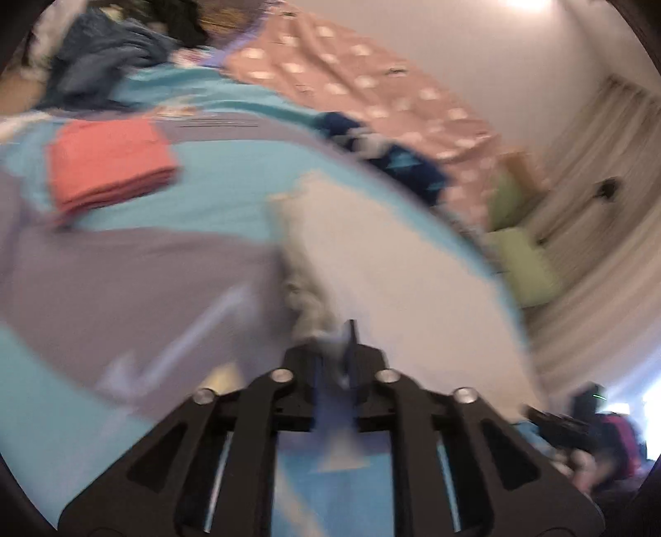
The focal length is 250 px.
From where the picture was taken, the spot at pixel (500, 229) is about 1.39 m away.
The camera depth at the spot at pixel (235, 340) is 0.16 m.
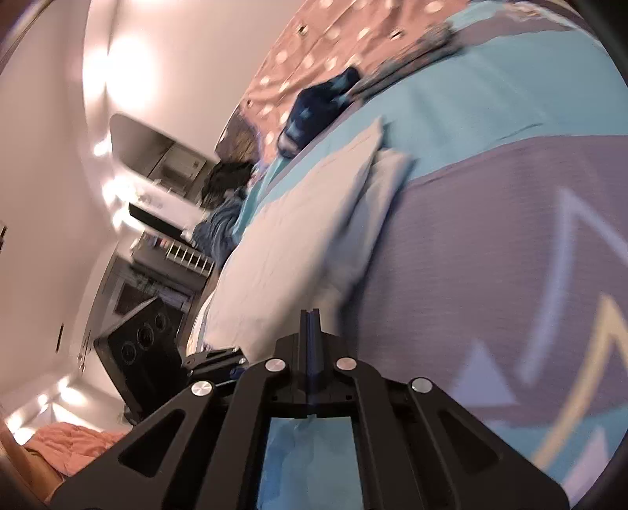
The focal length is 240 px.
From where the picture was taken, the spot at pixel (173, 212) is about 3.22 m away.
The camera depth at the spot at pixel (141, 135) is 2.61 m.
